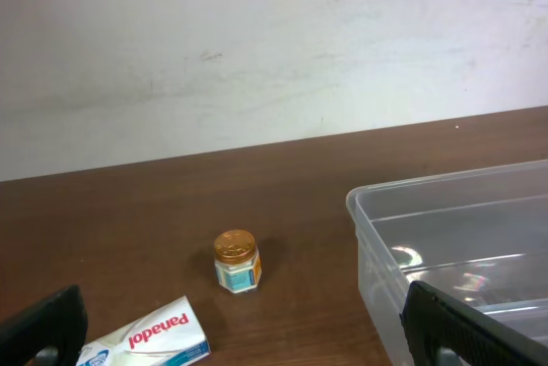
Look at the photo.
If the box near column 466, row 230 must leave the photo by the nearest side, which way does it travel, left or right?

Right

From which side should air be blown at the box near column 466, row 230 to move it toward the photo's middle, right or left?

Right

